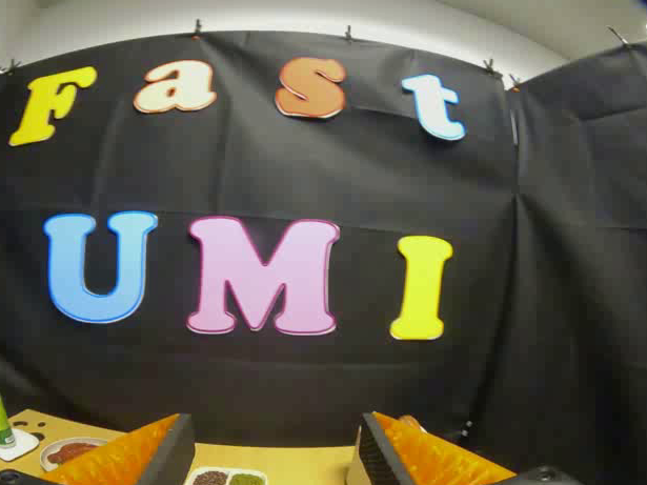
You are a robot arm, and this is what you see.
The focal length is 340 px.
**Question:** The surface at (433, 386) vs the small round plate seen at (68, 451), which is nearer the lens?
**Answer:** the small round plate seen at (68, 451)

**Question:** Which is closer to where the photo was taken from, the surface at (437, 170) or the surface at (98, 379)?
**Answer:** the surface at (98, 379)

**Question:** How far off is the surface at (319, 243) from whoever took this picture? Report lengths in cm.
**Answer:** about 83 centimeters

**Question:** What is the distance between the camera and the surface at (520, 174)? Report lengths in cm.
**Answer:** about 95 centimeters

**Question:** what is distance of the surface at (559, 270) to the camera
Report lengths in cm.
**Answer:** about 78 centimeters

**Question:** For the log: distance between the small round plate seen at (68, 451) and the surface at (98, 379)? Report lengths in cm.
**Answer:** about 27 centimeters

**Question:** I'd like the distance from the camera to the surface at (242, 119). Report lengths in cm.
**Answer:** about 85 centimeters

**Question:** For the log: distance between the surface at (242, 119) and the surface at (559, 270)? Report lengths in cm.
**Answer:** about 96 centimeters

